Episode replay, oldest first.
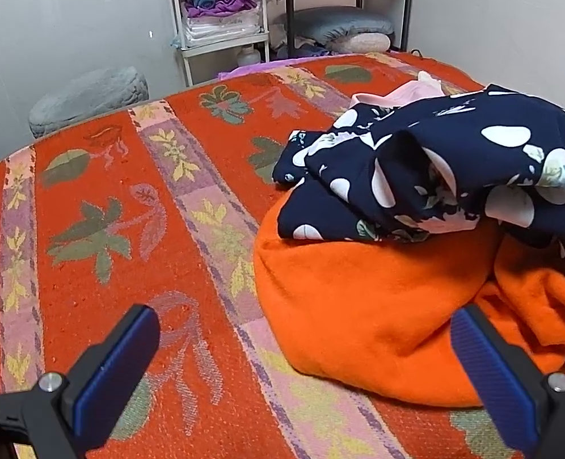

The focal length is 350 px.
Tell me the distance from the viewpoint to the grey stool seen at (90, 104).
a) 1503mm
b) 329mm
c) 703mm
c
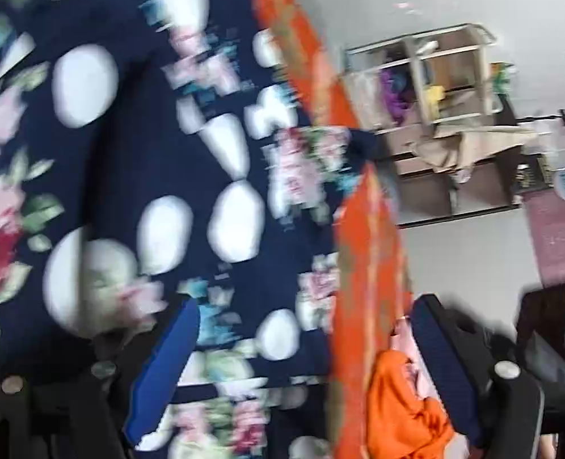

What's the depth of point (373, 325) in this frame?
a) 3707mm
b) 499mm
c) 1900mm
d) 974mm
b
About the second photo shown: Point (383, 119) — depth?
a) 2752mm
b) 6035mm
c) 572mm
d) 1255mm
d
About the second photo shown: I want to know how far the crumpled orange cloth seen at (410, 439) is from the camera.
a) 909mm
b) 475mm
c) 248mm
b
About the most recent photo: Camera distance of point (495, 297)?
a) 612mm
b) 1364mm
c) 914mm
b
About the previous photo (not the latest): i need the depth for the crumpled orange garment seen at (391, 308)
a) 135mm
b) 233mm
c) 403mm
b
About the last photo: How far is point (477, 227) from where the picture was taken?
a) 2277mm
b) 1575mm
b
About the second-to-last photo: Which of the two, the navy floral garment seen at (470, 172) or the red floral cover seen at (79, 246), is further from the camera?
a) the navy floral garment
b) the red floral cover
b
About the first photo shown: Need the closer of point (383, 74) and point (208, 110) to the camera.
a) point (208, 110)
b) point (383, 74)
a
